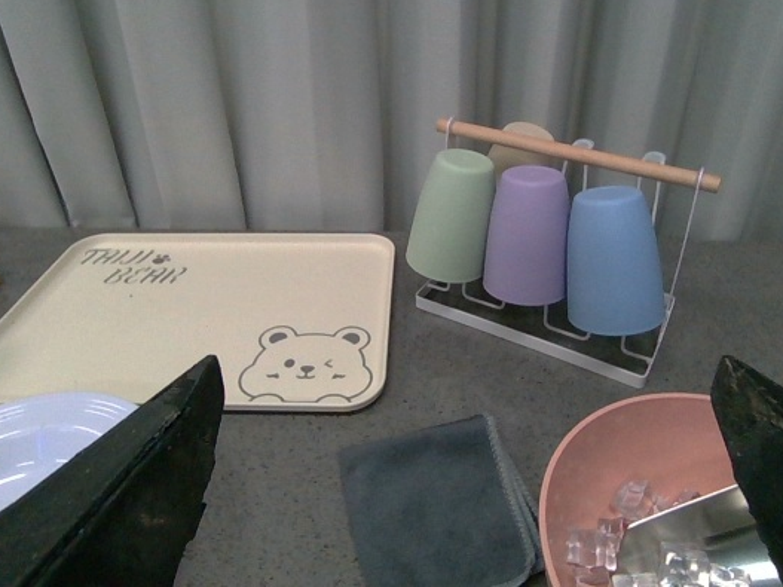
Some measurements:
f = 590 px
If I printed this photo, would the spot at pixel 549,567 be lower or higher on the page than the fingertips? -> Lower.
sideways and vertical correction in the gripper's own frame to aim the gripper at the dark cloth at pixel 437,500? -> Right 0.5 in and down 11.5 in.
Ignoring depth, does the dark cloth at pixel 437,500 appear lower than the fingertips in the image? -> Yes.
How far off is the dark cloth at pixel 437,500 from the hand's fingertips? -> 13.6 in.
